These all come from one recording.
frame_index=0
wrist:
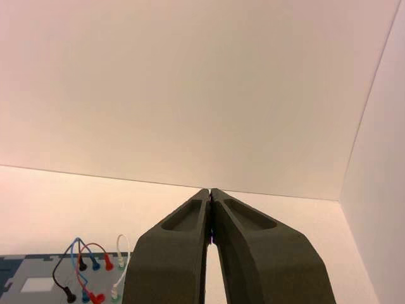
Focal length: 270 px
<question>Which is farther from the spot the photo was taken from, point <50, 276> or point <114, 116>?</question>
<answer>Point <114, 116></answer>
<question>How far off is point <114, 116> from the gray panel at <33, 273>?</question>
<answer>40.0 cm</answer>
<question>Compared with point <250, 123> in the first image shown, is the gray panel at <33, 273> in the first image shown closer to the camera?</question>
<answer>Yes</answer>
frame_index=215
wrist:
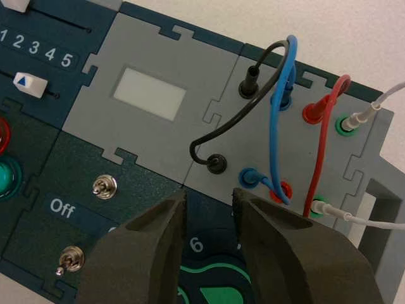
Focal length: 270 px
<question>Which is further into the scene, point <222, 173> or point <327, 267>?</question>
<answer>Point <222, 173></answer>
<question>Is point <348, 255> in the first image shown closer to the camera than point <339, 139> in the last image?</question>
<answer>No</answer>
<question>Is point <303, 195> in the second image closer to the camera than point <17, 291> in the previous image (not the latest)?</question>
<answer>Yes</answer>
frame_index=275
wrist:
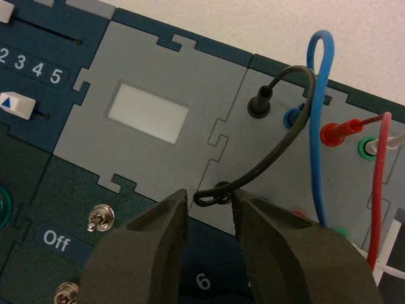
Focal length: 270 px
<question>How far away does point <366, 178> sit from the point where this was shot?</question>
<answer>15.7 cm</answer>
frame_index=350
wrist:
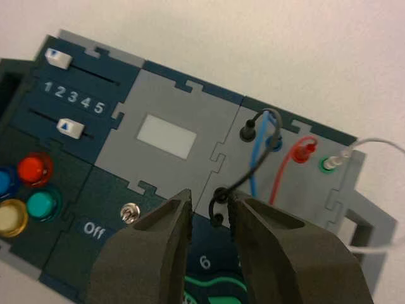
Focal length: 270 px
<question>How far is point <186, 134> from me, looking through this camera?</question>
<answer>23.4 cm</answer>
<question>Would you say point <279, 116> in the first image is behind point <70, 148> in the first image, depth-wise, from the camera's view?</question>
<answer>No</answer>
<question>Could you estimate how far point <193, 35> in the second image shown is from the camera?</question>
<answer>19.3 cm</answer>
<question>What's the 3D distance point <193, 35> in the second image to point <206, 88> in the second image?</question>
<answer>4.1 cm</answer>
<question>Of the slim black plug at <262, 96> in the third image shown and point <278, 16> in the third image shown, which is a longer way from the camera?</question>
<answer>Point <278, 16> in the third image shown</answer>
